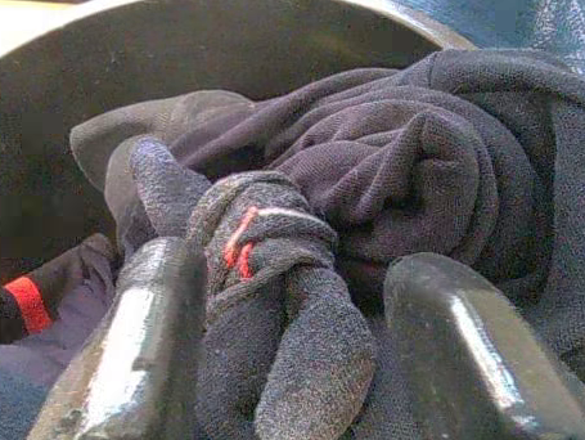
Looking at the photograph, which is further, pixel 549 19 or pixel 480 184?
pixel 549 19

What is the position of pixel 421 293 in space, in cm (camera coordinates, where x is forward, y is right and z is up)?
(8.7, 2.1, -1.2)

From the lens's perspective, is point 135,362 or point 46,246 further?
point 46,246

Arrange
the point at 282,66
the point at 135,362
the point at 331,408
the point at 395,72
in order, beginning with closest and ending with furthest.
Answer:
the point at 135,362
the point at 331,408
the point at 395,72
the point at 282,66

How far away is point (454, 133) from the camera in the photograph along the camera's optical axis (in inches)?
5.33

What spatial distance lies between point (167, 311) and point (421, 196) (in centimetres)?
9.0

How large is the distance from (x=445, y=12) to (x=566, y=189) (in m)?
0.238

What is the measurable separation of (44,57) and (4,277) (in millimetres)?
130

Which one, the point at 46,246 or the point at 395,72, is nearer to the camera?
the point at 395,72

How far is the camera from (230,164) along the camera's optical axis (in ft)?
0.753

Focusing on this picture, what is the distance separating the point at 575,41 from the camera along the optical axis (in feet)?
1.024

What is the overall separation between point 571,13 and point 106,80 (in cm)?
25.9

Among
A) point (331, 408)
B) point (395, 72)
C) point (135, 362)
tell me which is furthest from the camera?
point (395, 72)

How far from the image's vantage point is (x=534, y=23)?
0.313m

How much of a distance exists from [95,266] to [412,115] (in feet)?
0.660

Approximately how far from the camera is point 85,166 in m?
0.302

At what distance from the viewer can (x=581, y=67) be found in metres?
0.323

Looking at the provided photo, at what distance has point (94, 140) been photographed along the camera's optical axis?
0.289 metres

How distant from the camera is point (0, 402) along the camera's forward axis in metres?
0.135

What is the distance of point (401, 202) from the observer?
0.482 feet

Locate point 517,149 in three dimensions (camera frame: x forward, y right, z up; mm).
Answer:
(145, 60, 19)

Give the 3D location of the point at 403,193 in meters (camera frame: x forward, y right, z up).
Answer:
(0.145, 0.030, 0.007)

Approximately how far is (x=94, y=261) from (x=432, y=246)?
21.0cm
